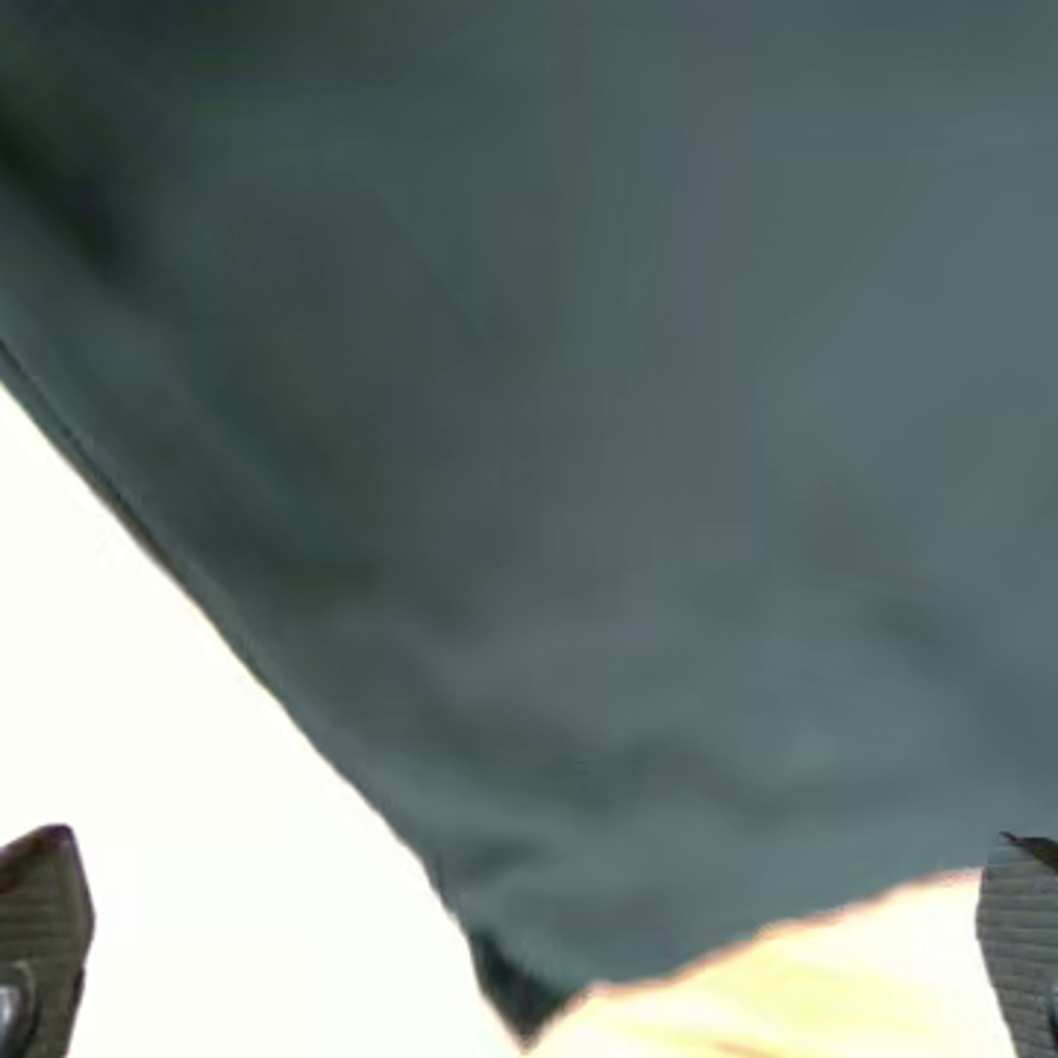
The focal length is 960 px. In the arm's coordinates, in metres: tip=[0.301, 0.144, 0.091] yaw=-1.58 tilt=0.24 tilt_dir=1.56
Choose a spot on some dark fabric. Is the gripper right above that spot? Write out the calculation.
Dark fabric: pixel (783, 407)
Spot straight below the gripper: (682, 494)
Error right in the picture ≈ 0.017 m
Error up in the picture ≈ 0.019 m
Picture right, in the arm's axes = (cos(yaw), sin(yaw)) = (cos(-1.58), sin(-1.58)) = (-0.009, -1.000)
Picture up, in the arm's axes = (-sin(yaw), cos(yaw)) = (1.000, -0.009)
Move = error right × picture right + error up × picture up = 0.017 × (-0.009, -1.000) + 0.019 × (1.000, -0.009) = (0.019, -0.017) m
New position = tip + move = (0.301, 0.144) + (0.019, -0.017) = (0.320, 0.127) m
Length of the move = √(0.019² + (-0.017)²) = 0.025 m
Lined up (within 0.02 m)? 0.025 ≥ 0.02, so no
